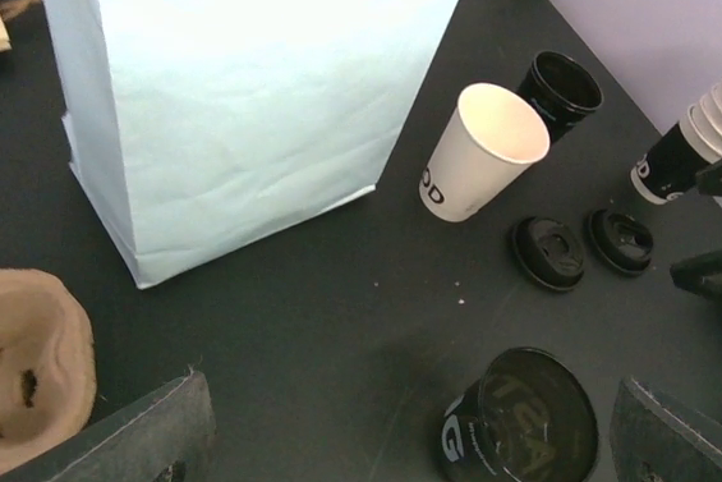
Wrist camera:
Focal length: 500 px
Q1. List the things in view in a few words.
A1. Pale blue bag, white and black cups, black lids, tan moulded tray

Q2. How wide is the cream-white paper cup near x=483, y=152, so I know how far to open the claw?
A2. Probably around 0.076 meters.

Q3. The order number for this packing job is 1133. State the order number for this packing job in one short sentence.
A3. The order number is 1133.

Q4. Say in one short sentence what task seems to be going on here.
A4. The gripper seems to be sorting or packing takeaway cups and lids on a dark table.

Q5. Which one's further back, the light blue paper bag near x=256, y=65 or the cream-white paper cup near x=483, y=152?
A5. The cream-white paper cup is the farther one.

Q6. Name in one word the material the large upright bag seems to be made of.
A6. Paper

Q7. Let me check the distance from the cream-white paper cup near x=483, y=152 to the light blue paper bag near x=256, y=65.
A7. Roughly 0.214 meters.

